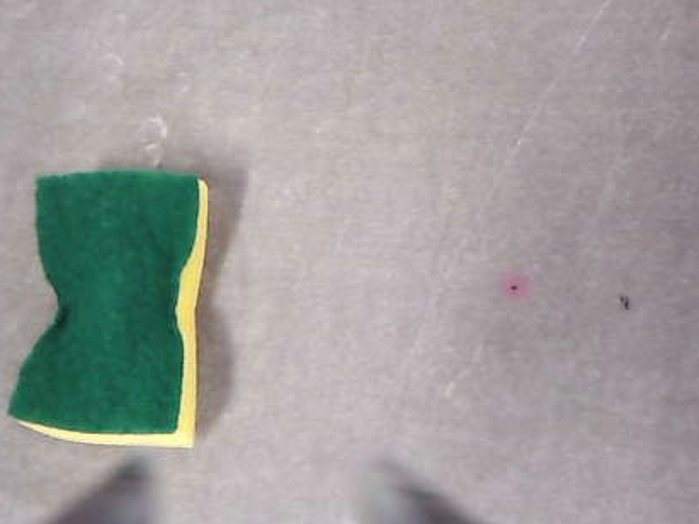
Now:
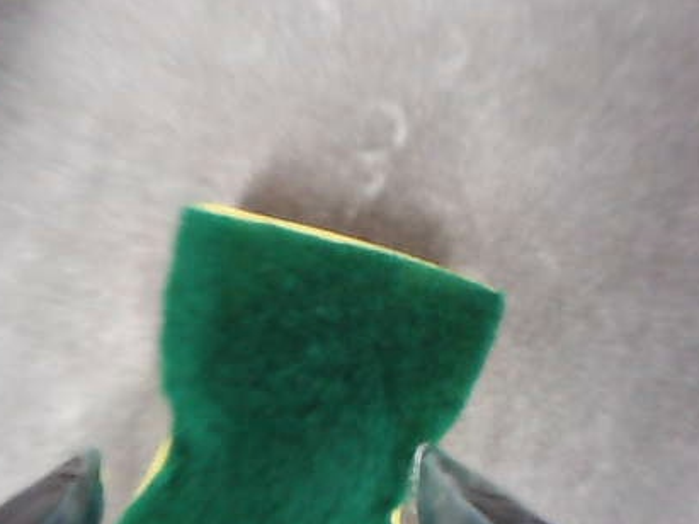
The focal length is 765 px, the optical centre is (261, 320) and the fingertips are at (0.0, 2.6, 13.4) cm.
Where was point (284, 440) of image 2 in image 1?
[103, 274]
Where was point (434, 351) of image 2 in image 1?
[168, 212]
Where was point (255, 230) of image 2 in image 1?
[75, 178]
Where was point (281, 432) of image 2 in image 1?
[101, 271]
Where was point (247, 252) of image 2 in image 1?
[72, 189]
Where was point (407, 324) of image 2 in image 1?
[151, 202]
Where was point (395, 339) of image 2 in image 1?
[147, 211]
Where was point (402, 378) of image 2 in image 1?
[155, 230]
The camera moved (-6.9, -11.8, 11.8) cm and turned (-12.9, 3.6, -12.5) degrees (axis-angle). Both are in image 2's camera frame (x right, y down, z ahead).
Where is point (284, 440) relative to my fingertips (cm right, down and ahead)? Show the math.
Same point in image 1: (103, 274)
Lens distortion: small
Corrected for the turn = (103, 274) rotated by (12.9, -3.6, 12.5) degrees = (78, 54)
Shift in y = 54 - 440 = -386 px
Pixels from centre = 54 - 320 = -266 px
Depth = (focal length × move down - pixels from centre × move ahead) / shift = (765 × (-11.8) - (-266) × 11.8) / (-386) = (-9027 - (-3138.8)) / (-386) = -5888.2 / (-386) = 15.3 cm
Right of the camera = (x - centre x) × depth / focal length = (284 - 261) × 15.3 / 765 = 0.5 cm
Down from the camera = (y - centre y) × depth / focal length = (440 - 320) × 15.3 / 765 = 2.4 cm
From the fingertips = (right, down, depth) - fingertips = (0.5, 2.4, 15.3) - (0.0, 2.6, 13.4) = (0.5, -0.2, 1.9) cm
Would the fingertips close on that exact spot? no
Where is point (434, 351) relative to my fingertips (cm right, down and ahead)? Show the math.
Same point in image 1: (168, 212)
Lens distortion: small
Corrected for the turn = (168, 212) rotated by (12.9, -3.6, 12.5) degrees = (159, 2)
Shift in y = 2 - 351 = -349 px
Pixels from centre = 2 - 320 = -318 px
Depth = (focal length × move down - pixels from centre × move ahead) / shift = (765 × (-11.8) - (-318) × 11.8) / (-349) = (-9027 - (-3752.4)) / (-349) = -5274.6 / (-349) = 15.1 cm
Right of the camera = (x - centre x) × depth / focal length = (434 - 261) × 15.1 / 765 = 3.4 cm
Down from the camera = (y - centre y) × depth / focal length = (351 - 320) × 15.1 / 765 = 0.6 cm
From the fingertips = (right, down, depth) - fingertips = (3.4, 0.6, 15.1) - (0.0, 2.6, 13.4) = (3.4, -2.0, 1.7) cm
Would the fingertips close on that exact spot? no
